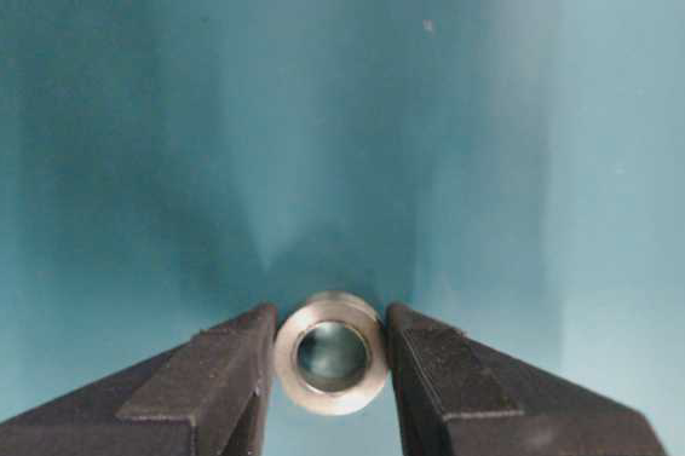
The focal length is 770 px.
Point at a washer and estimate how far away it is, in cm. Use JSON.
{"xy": [331, 353], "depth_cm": 16.8}
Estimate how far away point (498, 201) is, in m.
0.164
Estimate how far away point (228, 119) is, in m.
0.160
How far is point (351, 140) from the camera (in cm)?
16.1
